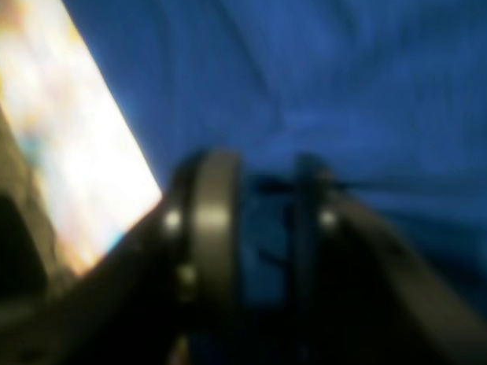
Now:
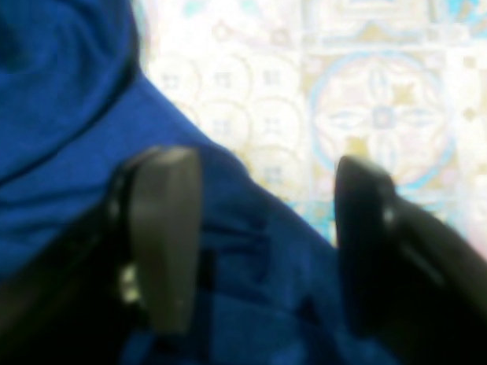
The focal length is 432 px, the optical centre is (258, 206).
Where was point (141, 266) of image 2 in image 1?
on the gripper
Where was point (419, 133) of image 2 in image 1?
out of view
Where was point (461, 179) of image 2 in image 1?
out of view
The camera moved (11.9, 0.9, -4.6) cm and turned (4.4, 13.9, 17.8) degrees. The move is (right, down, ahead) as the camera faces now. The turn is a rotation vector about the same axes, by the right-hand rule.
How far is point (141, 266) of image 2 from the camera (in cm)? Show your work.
Match in image 1: it moves with the camera, so can't triangulate
Depth by eye: about 8.7 cm
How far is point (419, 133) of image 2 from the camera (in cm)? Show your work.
Match in image 1: out of view, so can't triangulate
Depth by eye: about 24.7 cm
